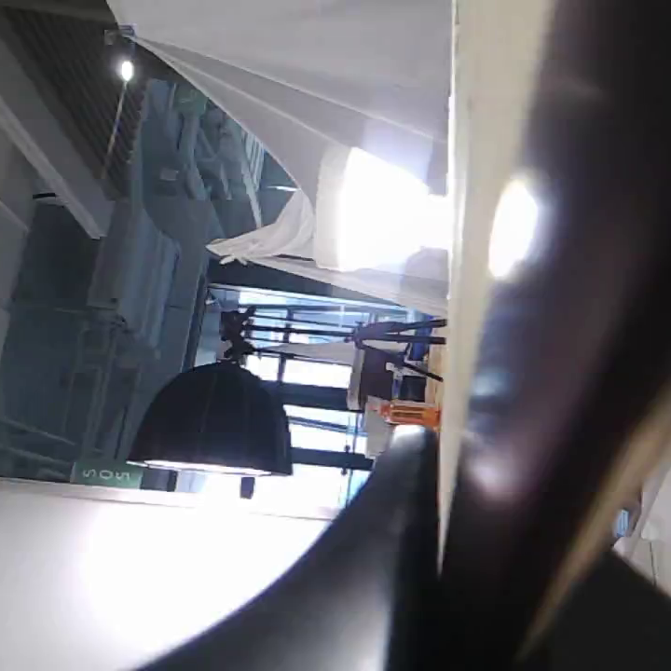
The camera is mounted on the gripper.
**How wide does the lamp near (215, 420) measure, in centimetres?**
70.1cm

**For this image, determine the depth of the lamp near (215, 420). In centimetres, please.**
422.7cm

